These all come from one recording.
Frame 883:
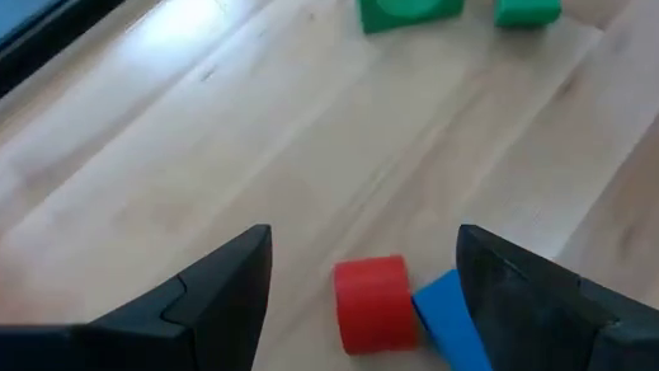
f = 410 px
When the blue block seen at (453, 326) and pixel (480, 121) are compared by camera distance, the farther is pixel (480, 121).
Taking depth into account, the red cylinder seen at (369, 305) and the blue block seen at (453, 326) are 3cm apart.
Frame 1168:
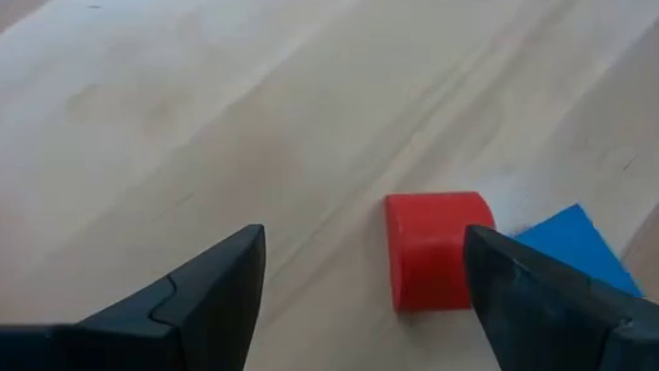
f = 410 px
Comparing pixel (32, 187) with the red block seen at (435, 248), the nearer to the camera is the red block seen at (435, 248).
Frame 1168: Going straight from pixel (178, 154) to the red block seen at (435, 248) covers 10cm.
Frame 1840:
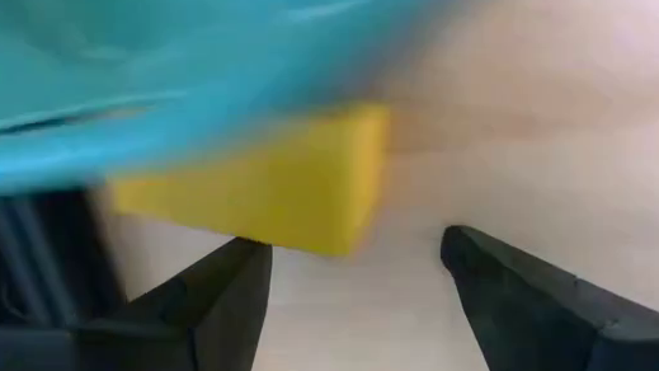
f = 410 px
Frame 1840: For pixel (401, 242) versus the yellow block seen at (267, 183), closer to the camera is the yellow block seen at (267, 183).
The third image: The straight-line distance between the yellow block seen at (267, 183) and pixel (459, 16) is 6cm.
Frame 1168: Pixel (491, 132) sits 15cm from the camera.
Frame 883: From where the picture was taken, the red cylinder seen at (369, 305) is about 16cm away.
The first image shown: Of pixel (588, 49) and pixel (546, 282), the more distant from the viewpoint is pixel (588, 49).
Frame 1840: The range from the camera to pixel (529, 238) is 11cm.
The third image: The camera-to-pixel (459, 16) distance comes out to 9cm.
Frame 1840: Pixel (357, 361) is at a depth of 14cm.
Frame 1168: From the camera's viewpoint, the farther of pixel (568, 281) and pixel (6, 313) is pixel (6, 313).
